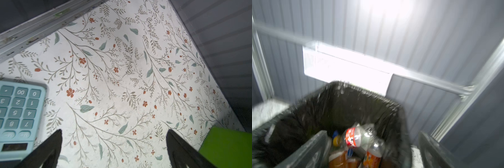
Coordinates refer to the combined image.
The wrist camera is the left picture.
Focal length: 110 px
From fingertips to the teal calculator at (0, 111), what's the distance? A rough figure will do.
21 centimetres.
